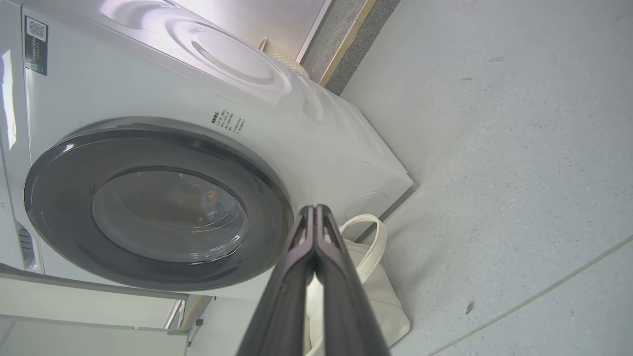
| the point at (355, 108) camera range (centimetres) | 83.2 |
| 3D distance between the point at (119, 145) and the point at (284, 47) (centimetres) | 103.2 |
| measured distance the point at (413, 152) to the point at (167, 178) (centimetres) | 58.7 |
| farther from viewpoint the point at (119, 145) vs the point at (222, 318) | point at (222, 318) |
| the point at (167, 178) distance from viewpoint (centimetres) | 50.1 |
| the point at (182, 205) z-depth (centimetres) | 58.7 |
